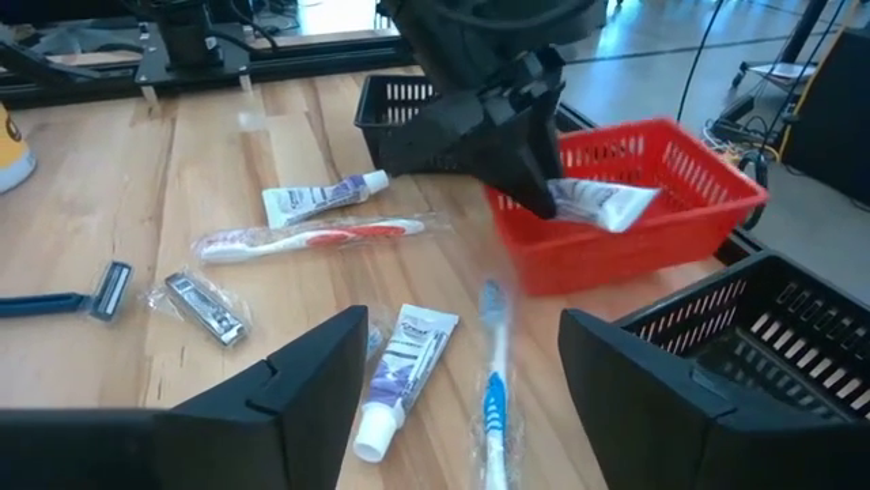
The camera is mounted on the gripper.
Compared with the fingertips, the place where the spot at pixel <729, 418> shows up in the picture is lower.
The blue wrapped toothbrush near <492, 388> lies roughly 0.136 meters from the fingertips.
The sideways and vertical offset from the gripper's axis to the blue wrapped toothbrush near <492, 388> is 0.021 meters right and 0.095 meters down.
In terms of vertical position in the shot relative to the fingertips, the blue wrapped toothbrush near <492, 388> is further down.
